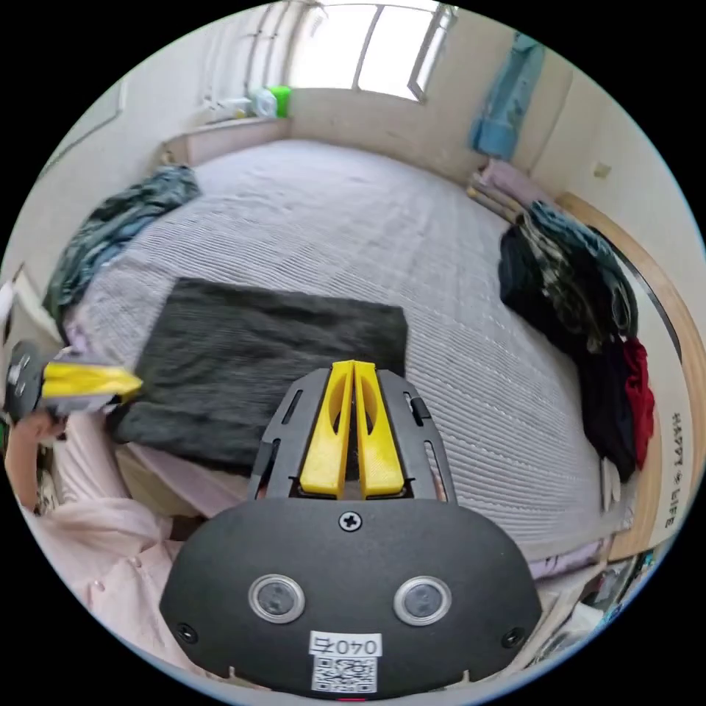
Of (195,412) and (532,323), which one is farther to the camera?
(532,323)

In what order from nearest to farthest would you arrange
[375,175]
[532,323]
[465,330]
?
[465,330], [532,323], [375,175]

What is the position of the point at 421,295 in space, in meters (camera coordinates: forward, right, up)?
(0.377, 0.132, 0.125)

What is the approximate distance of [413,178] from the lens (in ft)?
3.122

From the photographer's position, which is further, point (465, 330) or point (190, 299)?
point (465, 330)

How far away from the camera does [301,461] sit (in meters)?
0.065

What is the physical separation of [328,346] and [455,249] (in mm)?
536

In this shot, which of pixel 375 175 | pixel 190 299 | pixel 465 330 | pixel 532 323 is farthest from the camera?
pixel 375 175

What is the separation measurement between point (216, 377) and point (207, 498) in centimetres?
14.7

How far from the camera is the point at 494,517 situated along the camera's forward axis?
196mm

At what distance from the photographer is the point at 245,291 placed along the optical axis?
0.265 meters

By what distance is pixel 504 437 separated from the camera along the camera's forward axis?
0.845 feet

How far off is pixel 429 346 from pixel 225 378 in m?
0.296

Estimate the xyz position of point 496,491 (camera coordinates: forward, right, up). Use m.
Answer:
(0.215, 0.205, -0.188)

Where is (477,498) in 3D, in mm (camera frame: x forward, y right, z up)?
(209, 167, -185)

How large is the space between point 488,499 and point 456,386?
0.175 m

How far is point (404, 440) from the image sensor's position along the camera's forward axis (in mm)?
72

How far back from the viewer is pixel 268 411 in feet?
0.704

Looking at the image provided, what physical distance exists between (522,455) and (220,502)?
434mm

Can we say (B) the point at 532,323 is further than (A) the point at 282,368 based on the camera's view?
Yes

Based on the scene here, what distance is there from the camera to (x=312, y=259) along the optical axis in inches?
14.55

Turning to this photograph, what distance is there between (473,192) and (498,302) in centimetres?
121.5

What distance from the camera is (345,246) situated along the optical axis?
0.413 meters
